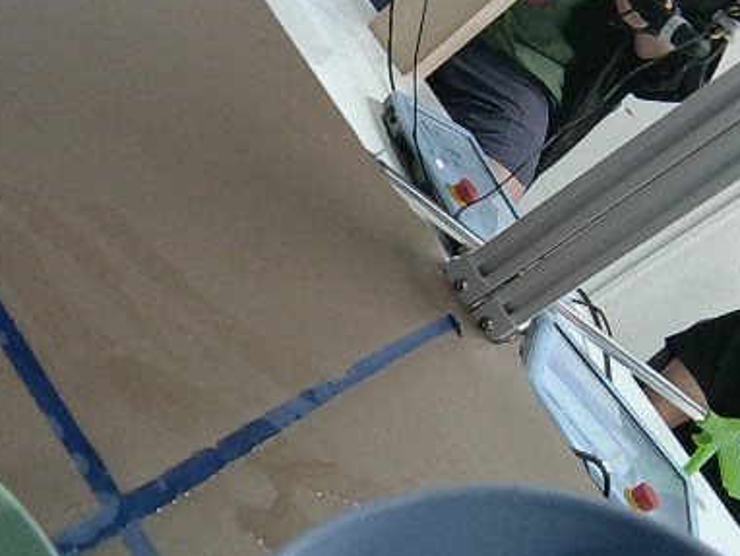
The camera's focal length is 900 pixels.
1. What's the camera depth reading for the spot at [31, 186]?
0.355 m.
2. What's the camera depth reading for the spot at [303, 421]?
0.403 m.
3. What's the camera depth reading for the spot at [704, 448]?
1.132 m.
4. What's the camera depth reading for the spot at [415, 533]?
0.144 m.
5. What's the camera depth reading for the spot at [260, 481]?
0.356 m.
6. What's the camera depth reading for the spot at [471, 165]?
1.170 m.
